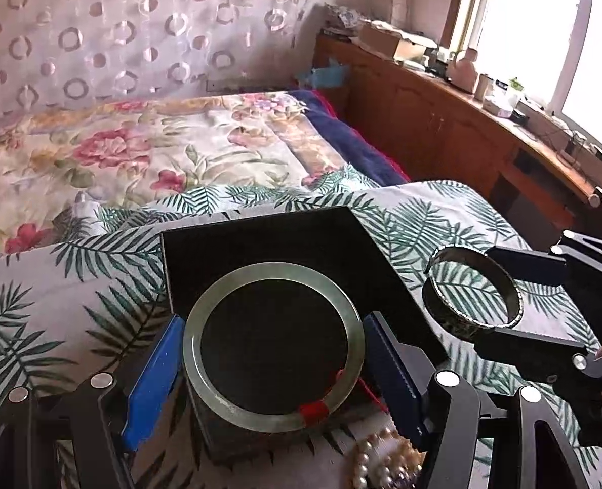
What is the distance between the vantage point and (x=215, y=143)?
2.982 feet

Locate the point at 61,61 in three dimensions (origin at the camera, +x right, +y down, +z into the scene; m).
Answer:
(-1.316, -1.032, 1.122)

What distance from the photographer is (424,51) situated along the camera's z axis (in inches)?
55.68

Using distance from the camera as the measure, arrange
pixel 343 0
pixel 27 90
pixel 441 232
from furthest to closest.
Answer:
pixel 343 0, pixel 27 90, pixel 441 232

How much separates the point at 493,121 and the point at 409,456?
1.31 m

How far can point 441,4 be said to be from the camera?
1.32m

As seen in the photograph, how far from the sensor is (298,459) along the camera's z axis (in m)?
0.14

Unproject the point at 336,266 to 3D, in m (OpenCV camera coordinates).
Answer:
(0.026, 0.015, 0.220)

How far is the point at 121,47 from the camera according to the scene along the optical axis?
128.4 cm

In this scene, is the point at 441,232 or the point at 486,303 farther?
the point at 441,232

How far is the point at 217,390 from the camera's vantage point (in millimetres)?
100

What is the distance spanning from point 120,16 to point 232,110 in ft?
3.35

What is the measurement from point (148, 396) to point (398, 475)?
0.511ft

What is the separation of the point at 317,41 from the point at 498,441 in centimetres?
228.0

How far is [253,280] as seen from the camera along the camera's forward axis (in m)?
0.13

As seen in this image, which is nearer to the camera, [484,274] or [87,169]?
[484,274]

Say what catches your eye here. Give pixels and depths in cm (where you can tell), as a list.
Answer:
- open black box (255,243): 19.4 cm
- floral quilt (154,147): 83.8 cm
- wooden ledge (478,116): 108.4 cm
- cuff (458,324): 11.6 cm
- pale green jade bangle (196,361)

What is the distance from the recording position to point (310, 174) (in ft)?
2.79
